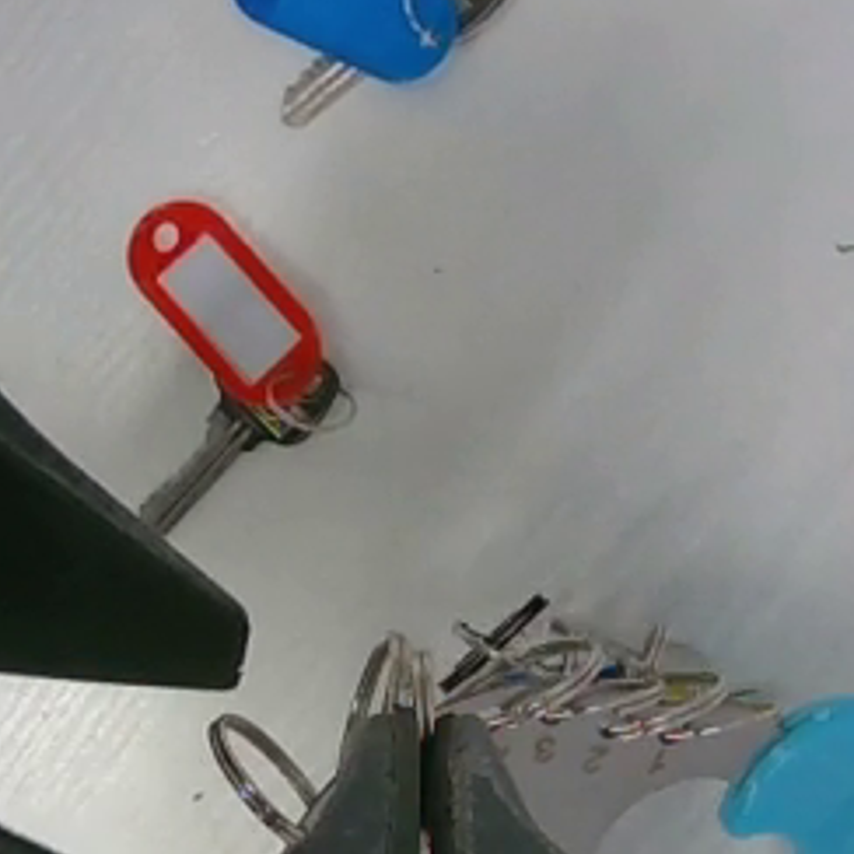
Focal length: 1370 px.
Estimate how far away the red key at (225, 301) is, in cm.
28.0
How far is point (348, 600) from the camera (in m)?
0.273
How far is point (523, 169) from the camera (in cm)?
26.6
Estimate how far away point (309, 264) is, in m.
0.272
